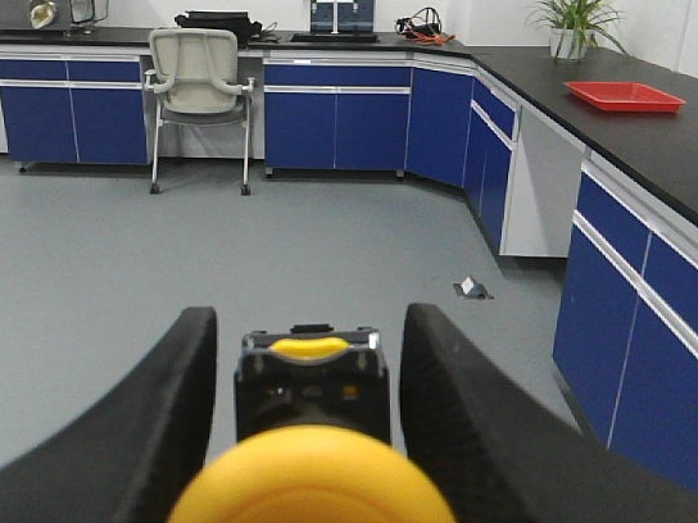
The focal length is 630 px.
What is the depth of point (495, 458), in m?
0.070
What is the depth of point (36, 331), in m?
2.100
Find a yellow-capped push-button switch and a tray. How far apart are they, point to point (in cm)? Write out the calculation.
Yellow-capped push-button switch: at (326, 346), depth ≈ 11.1 cm
Tray: at (608, 96), depth ≈ 198.5 cm
Offset in the image plane ≈ 98.9 cm
Depth offset = 198.5 - 11.1 = 187.4 cm
Distance = sqrt(offset in the image plane^2 + depth offset^2) = sqrt(98.9^2 + 187.4^2) = 211.9 cm
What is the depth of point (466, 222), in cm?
301.5
